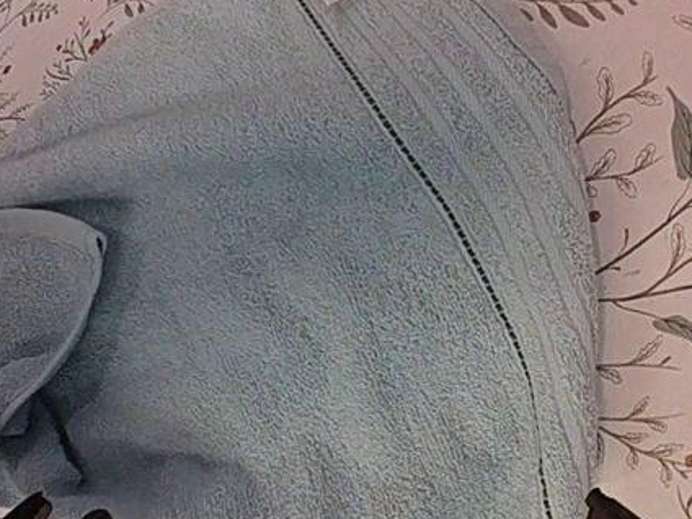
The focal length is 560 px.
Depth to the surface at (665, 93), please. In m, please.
0.18 m.
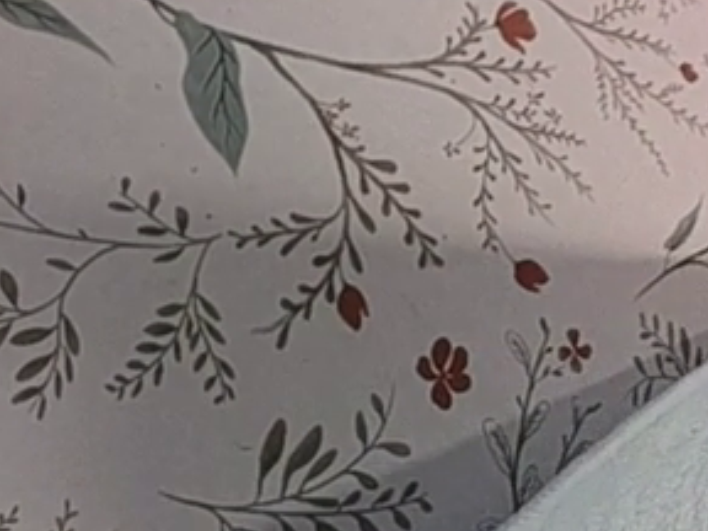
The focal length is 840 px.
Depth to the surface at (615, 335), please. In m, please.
0.24 m.
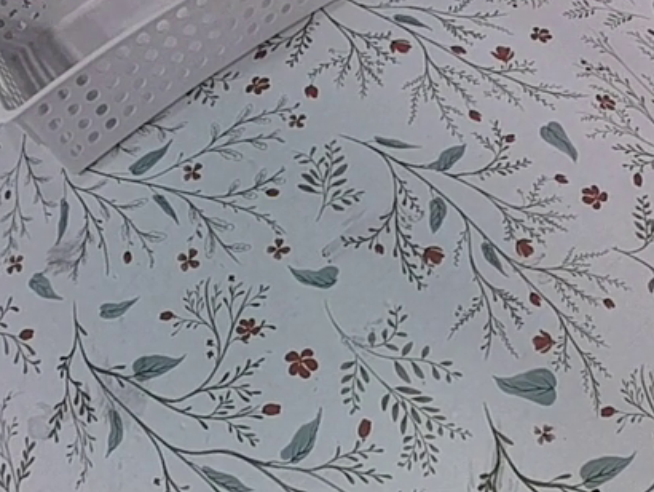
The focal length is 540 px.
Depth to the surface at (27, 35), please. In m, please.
0.43 m.
